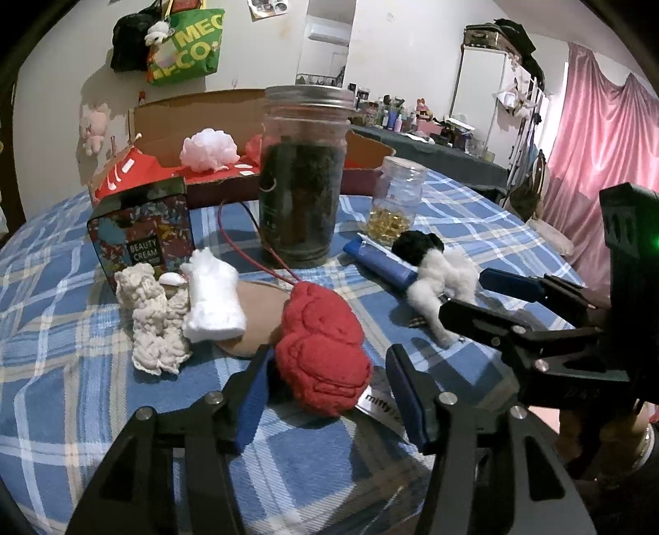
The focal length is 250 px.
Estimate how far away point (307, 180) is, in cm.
14.2
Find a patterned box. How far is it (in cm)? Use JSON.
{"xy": [143, 223], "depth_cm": 11.4}
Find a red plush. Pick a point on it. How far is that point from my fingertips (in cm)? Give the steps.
Where the fingertips would meet: at (329, 351), depth ≈ 13.1 cm
Red plush: at (321, 359), depth ≈ 9.5 cm
Ahead = object depth - fingertip depth = 9.5 - 13.1 = -3.6 cm
Right of the fingertips ≈ -0.3 cm
Down from the fingertips ≈ -0.6 cm
Total distance = √(ahead² + right² + down²) = √((-3.6)² + (-0.3)² + (-0.6)²) = 3.7 cm
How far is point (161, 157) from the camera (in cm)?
34.1
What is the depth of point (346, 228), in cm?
24.2
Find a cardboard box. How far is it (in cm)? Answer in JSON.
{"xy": [163, 123], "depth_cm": 30.3}
